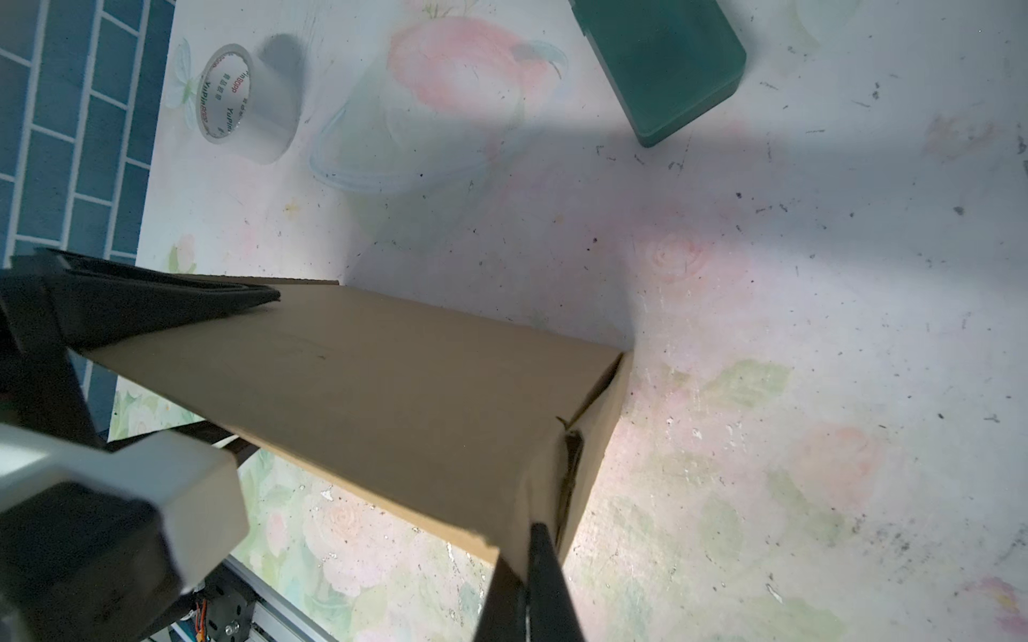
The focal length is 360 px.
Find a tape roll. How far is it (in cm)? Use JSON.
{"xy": [265, 123], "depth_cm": 36.4}
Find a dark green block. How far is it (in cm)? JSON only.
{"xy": [669, 50], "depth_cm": 23.3}
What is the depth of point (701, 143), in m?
0.247
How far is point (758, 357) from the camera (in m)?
0.233
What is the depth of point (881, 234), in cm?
21.2
